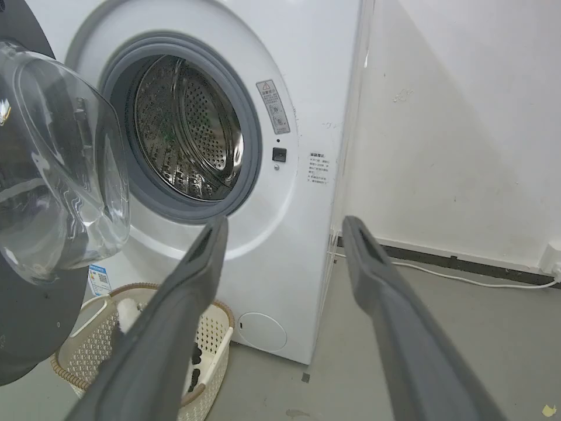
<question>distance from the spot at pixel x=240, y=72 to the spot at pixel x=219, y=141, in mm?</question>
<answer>457mm</answer>
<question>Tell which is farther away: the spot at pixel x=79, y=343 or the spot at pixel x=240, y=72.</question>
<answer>the spot at pixel x=79, y=343</answer>
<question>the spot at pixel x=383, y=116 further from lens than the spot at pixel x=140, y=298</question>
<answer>yes</answer>
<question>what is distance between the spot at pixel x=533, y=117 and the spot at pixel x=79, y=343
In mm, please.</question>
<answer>1194mm</answer>
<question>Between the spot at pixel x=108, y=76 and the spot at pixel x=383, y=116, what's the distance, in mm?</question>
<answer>708mm</answer>
